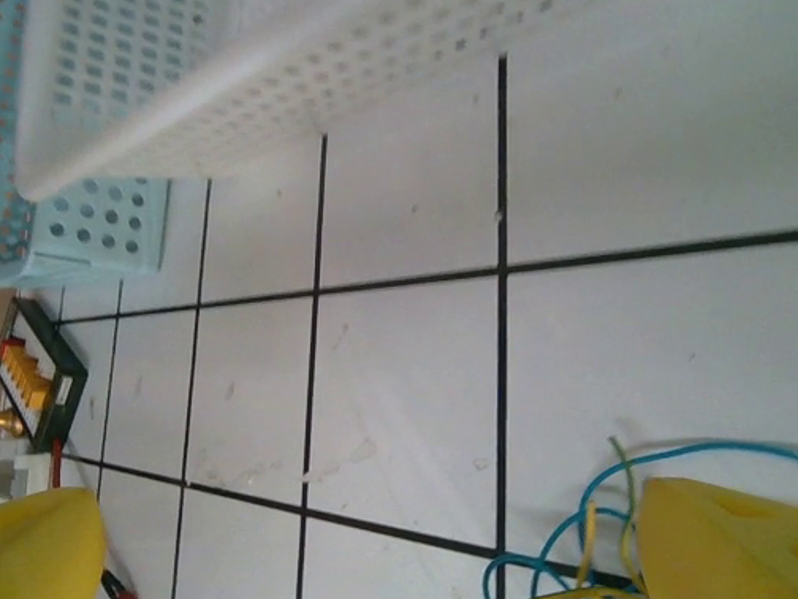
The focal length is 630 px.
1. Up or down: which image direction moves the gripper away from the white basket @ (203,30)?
down
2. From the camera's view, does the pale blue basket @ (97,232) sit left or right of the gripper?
left
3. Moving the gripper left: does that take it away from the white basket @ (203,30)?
no
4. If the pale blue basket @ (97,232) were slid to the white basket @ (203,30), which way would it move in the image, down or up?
up
